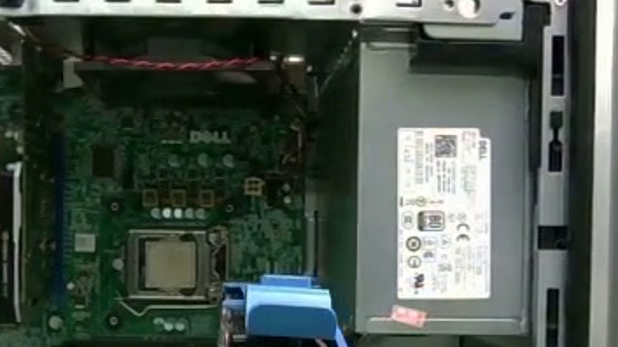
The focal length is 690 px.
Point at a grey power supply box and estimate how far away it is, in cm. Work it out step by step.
Pixel: (440, 209)
Edge pixels: (437, 41), (437, 332)
Apparent size = 332 - 41 = 291 px
True size: about 13.0 cm
Depth = focal length * true size / apparent size = 690 * 13.0 / 291 = 30.8 cm
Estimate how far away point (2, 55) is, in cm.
41.4
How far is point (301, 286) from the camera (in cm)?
14.5
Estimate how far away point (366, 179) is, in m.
0.32
